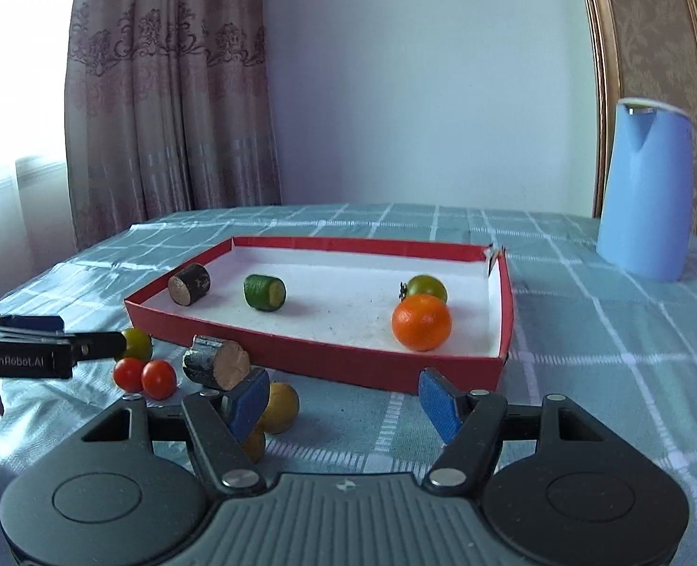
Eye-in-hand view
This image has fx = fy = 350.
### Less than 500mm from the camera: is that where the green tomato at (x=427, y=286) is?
yes

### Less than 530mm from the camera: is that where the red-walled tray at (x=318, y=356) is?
yes

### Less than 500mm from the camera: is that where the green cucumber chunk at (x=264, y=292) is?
yes

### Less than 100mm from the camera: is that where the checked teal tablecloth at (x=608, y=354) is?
no

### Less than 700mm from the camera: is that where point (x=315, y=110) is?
no

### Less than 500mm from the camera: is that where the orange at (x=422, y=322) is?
yes

